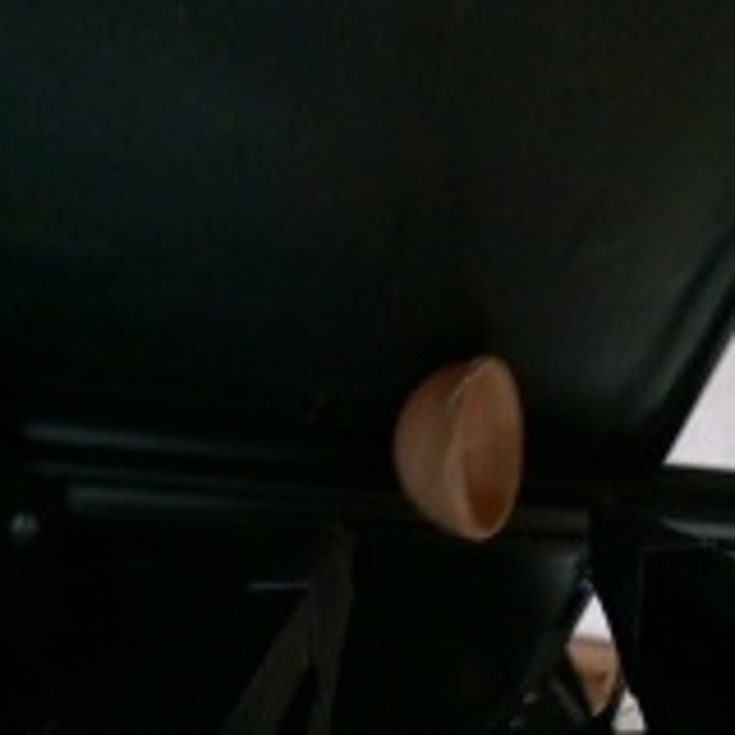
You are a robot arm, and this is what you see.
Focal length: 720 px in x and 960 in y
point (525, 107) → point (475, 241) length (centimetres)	3
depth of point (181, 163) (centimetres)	19
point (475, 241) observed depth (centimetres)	21
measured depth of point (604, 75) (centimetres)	18
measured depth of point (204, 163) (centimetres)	19
